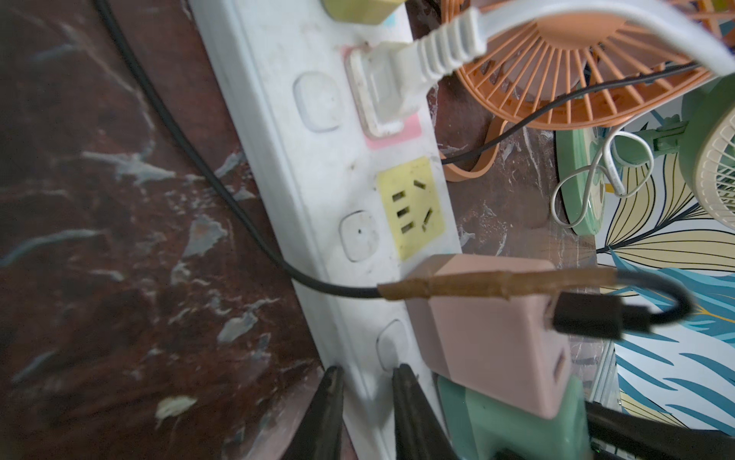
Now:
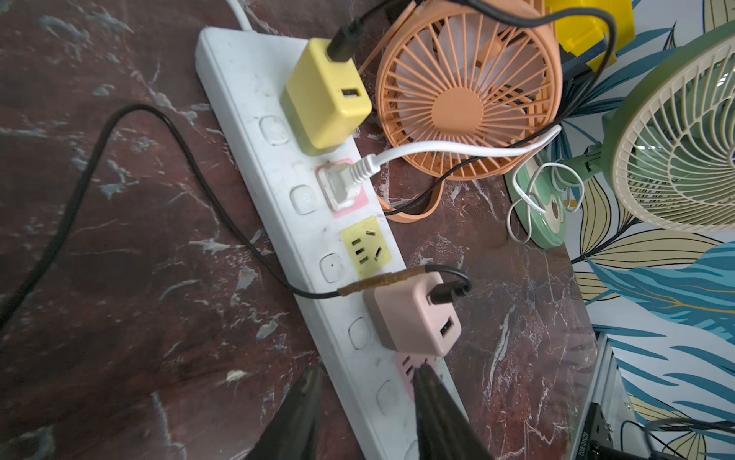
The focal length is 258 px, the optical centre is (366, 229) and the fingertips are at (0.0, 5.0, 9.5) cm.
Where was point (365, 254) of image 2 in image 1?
[409, 218]
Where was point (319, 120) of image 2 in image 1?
out of view
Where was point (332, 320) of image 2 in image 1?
[353, 326]
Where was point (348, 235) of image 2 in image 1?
[387, 183]
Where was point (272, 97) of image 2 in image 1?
out of view
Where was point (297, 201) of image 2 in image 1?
[308, 101]
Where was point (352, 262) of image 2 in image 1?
[391, 230]
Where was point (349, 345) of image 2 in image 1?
[374, 363]
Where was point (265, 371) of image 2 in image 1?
[231, 395]
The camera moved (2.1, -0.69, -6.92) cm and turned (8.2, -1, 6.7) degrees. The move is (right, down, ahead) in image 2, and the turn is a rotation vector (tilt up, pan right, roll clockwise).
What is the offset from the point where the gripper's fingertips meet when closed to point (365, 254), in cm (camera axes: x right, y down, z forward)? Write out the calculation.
Same point in image 1: (409, 218)
Lens distortion: small
Corrected for the turn = (409, 218) rotated by (-8.2, 1, -6.7) degrees = (414, 250)
Disparity in x = 414 - 365 = 49 px
Pixels from centre = 414 - 366 = 48 px
Depth = (focal length × move right - pixels from centre × move ahead) / disparity = (258 × 2.1 - 48 × (-6.92)) / 49 = (541.8 - (-332.16)) / 49 = 873.96 / 49 = 17.8 cm
Right of the camera = (x - centre x) × depth / focal length = (365 - 366) × 17.8 / 258 = -0.1 cm
Down from the camera = (y - centre y) × depth / focal length = (254 - 229) × 17.8 / 258 = 1.7 cm
Offset = (right, down, depth) - fingertips = (-0.1, 1.7, 17.8) - (0.0, 5.0, 9.5) = (-0.1, -3.3, 8.3) cm
Between the fingers? no
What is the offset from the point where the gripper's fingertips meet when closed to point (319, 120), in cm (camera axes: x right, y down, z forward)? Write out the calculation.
Same point in image 1: out of view, so can't triangulate
Depth by eye ≈ 14.0 cm
Right of the camera ≈ -2.6 cm
Down from the camera ≈ -5.5 cm
Offset = (right, down, depth) - fingertips = (-2.6, -5.5, 14.0) - (0.0, 5.0, 9.5) = (-2.6, -10.5, 4.5) cm
Between the fingers? no
